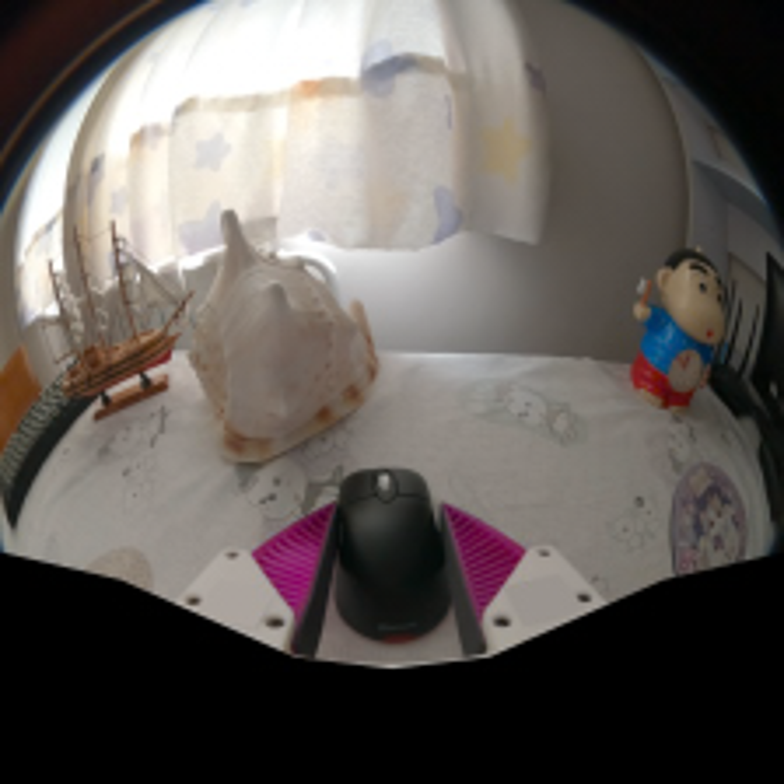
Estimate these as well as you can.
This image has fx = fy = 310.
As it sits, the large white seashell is 14.7 centimeters tall.
